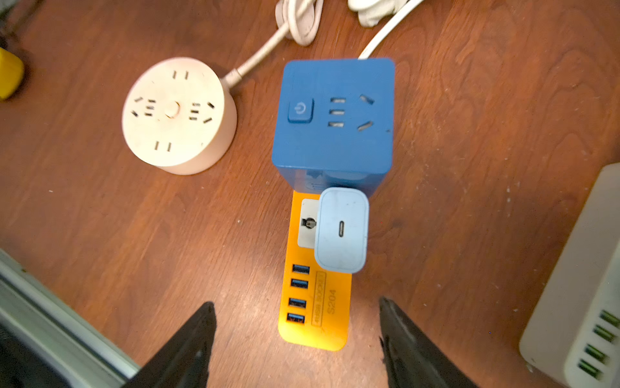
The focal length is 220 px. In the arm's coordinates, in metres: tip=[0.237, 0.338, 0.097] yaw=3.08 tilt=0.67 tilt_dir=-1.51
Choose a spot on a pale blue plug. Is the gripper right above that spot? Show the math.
Pale blue plug: at (341, 230)
Going straight down, the gripper lands at: (310, 285)
Offset right in the image: about 0.019 m
Offset up in the image: about 0.035 m
Image right, in the arm's axes = (cos(yaw), sin(yaw)) = (cos(3.08), sin(3.08)) = (-0.998, 0.062)
Image up, in the arm's axes = (-sin(yaw), cos(yaw)) = (-0.062, -0.998)
Move = offset right * image right + offset up * image up = 0.019 * (-0.998, 0.062) + 0.035 * (-0.062, -0.998) = (-0.021, -0.034) m
New position = tip + move = (0.237, 0.338) + (-0.021, -0.034) = (0.216, 0.304) m
Length of the move = sqrt((-0.021)^2 + (-0.034)^2) = 0.040 m
Lined up (within 0.02 m)? 0.040 >= 0.02, so no
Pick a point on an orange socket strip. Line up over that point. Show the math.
Orange socket strip: at (330, 301)
Going straight down, the gripper lands at: (310, 285)
Offset right in the image: about 0.014 m
Offset up in the image: about -0.009 m
Image right, in the arm's axes = (cos(yaw), sin(yaw)) = (cos(3.08), sin(3.08)) = (-0.998, 0.062)
Image up, in the arm's axes = (-sin(yaw), cos(yaw)) = (-0.062, -0.998)
Move = offset right * image right + offset up * image up = 0.014 * (-0.998, 0.062) + (-0.009) * (-0.062, -0.998) = (-0.013, 0.010) m
New position = tip + move = (0.237, 0.338) + (-0.013, 0.010) = (0.224, 0.348) m
Length of the move = sqrt((-0.013)^2 + 0.010^2) = 0.016 m
Lined up before moving (within 0.02 m)? 0.016 < 0.02, so yes
